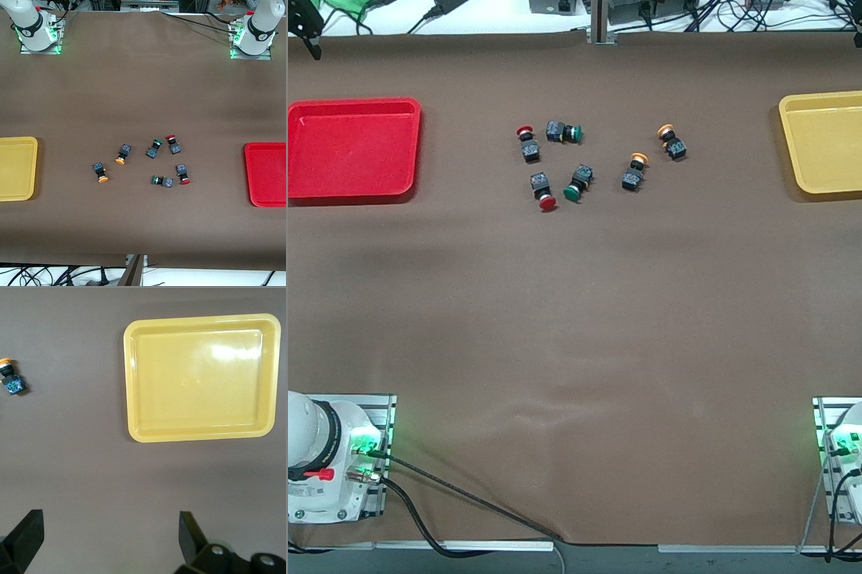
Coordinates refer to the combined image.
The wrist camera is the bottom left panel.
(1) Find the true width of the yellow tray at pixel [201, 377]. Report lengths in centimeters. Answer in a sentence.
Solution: Side to side, the width of the yellow tray at pixel [201, 377] is about 33.6 cm.
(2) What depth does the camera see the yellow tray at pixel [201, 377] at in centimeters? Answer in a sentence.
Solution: The depth at the yellow tray at pixel [201, 377] is 53.0 cm.
